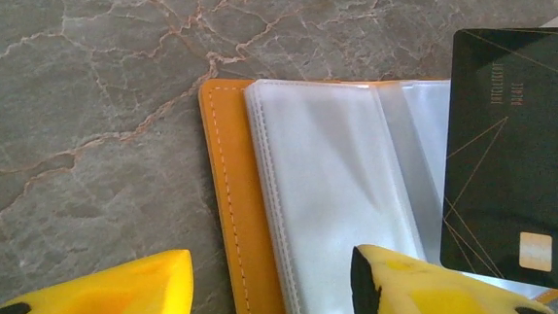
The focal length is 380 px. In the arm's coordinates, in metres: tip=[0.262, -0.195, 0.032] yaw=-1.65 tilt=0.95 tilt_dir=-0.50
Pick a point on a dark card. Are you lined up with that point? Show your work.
Dark card: at (513, 164)
Spot straight below the gripper: (243, 268)
Error right in the image ≈ 0.081 m
Error up in the image ≈ 0.031 m
Image right, in the arm's axes = (cos(yaw), sin(yaw)) = (cos(-1.65), sin(-1.65)) = (-0.079, -0.997)
Image up, in the arm's axes = (-sin(yaw), cos(yaw)) = (0.997, -0.079)
Move = error right × image right + error up × image up = 0.081 × (-0.079, -0.997) + 0.031 × (0.997, -0.079) = (0.025, -0.083) m
New position = tip + move = (0.262, -0.195) + (0.025, -0.083) = (0.287, -0.278) m
Length of the move = √(0.025² + (-0.083)²) = 0.087 m
Lined up (within 0.02 m)? 0.087 ≥ 0.02, so no
